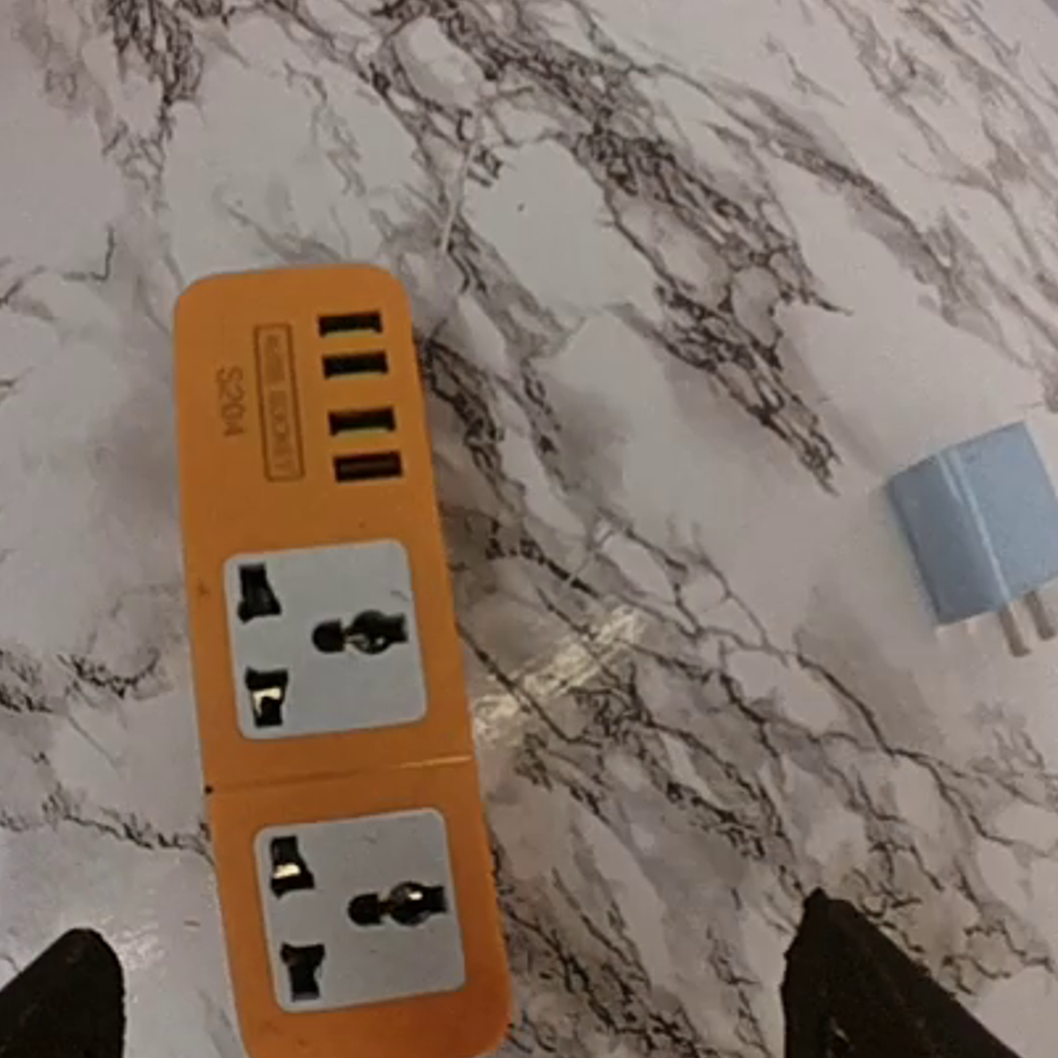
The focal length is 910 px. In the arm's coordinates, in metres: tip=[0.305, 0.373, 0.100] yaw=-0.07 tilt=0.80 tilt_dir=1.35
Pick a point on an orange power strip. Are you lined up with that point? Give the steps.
Orange power strip: at (344, 798)
Going straight down, the gripper lands at: (390, 927)
Error right in the image ≈ -0.008 m
Error up in the image ≈ 0.023 m
Image right, in the arm's axes = (cos(yaw), sin(yaw)) = (cos(-0.07), sin(-0.07)) = (0.998, -0.070)
Image up, in the arm's axes = (-sin(yaw), cos(yaw)) = (0.070, 0.998)
Move = error right × image right + error up × image up = -0.008 × (0.998, -0.070) + 0.023 × (0.070, 0.998) = (-0.006, 0.024) m
Goal = tip + move = (0.305, 0.373) + (-0.006, 0.024) = (0.299, 0.397) m
Length of the move = √((-0.006)² + 0.024²) = 0.025 m
Lined up (within 0.02 m)? 0.025 ≥ 0.02, so no
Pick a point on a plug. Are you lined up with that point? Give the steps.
Plug: at (990, 539)
Going straight down, the gripper lands at: (390, 927)
Error right in the image ≈ 0.148 m
Error up in the image ≈ 0.076 m
Image right, in the arm's axes = (cos(yaw), sin(yaw)) = (cos(-0.07), sin(-0.07)) = (0.998, -0.070)
Image up, in the arm's axes = (-sin(yaw), cos(yaw)) = (0.070, 0.998)
Move = error right × image right + error up × image up = 0.148 × (0.998, -0.070) + 0.076 × (0.070, 0.998) = (0.153, 0.065) m
Goal = tip + move = (0.305, 0.373) + (0.153, 0.065) = (0.458, 0.438) m
Length of the move = √(0.153² + 0.065²) = 0.166 m
Lined up (within 0.02 m)? 0.166 ≥ 0.02, so no
